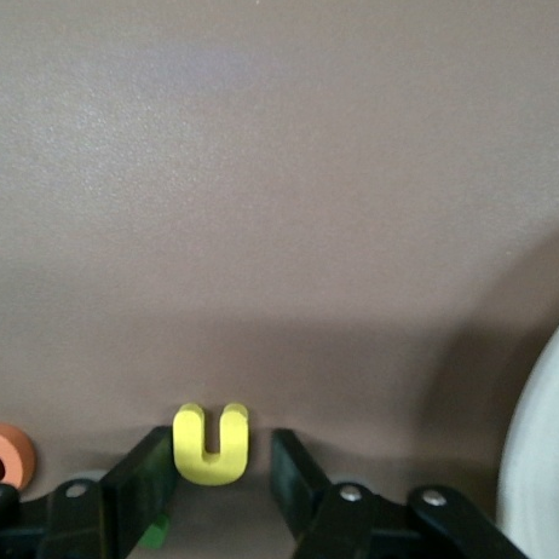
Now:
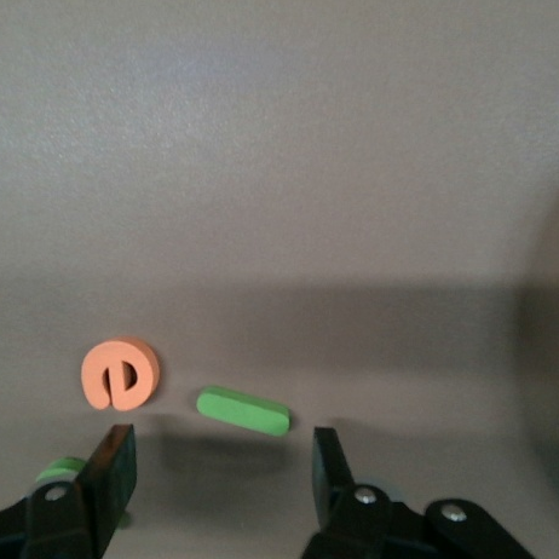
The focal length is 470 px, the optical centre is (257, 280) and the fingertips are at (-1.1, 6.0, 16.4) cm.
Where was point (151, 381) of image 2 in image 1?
[21, 474]
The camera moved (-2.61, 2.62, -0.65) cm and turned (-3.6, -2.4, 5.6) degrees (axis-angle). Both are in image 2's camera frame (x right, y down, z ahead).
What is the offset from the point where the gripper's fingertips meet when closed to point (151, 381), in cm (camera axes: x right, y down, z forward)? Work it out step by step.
Same point in image 1: (21, 474)
Lens distortion: small
With the camera's turn undone = (21, 474) rotated by (3.6, 2.4, -5.6) degrees = (68, 457)
Parallax in x = 68 - 151 = -83 px
Pixels from centre = 68 - 257 = -189 px
Depth = (focal length × move right - pixels from centre × move ahead) / parallax = (470 × (-2.61) - (-189) × (-0.65)) / (-83) = (-1226.7 - 122.85) / (-83) = -1349.55 / (-83) = 16.3 cm
Right of the camera = (x - centre x) × depth / focal length = (151 - 257) × 16.3 / 470 = -3.7 cm
Down from the camera = (y - centre y) × depth / focal length = (381 - 280) × 16.3 / 470 = 3.5 cm
Offset = (right, down, depth) - fingertips = (-3.7, 3.5, 16.3) - (-1.1, 6.0, 16.4) = (-2.6, -2.5, -0.1) cm
If I closed now, would that point be between the fingertips? no
